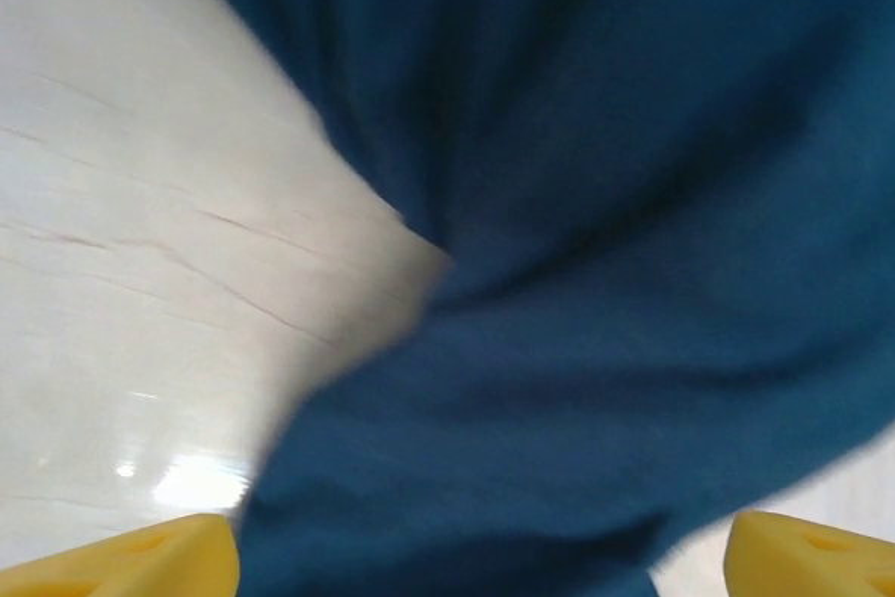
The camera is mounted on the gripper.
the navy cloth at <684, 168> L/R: right
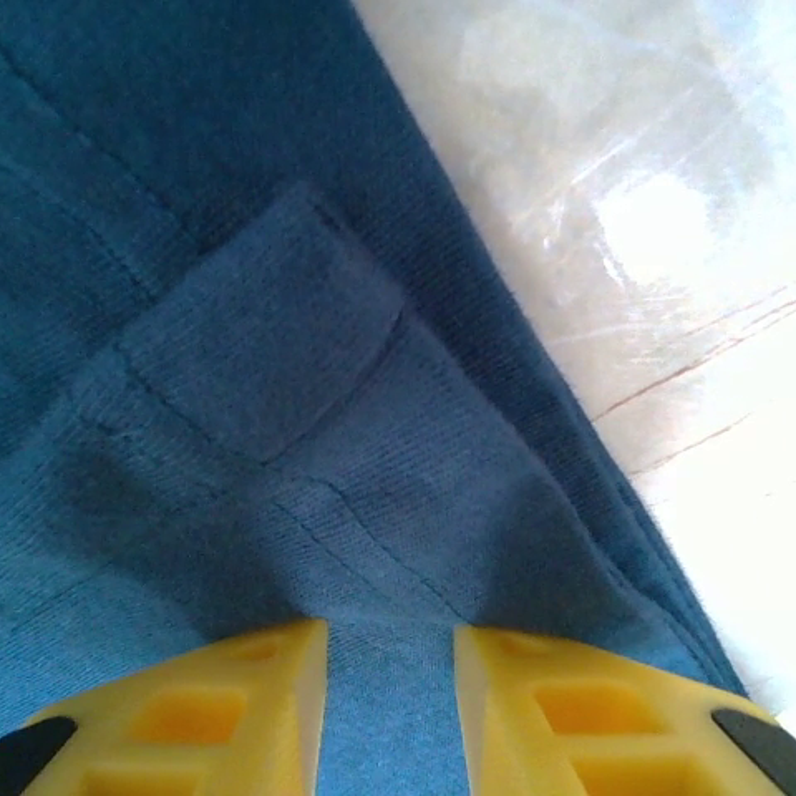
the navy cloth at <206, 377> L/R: left
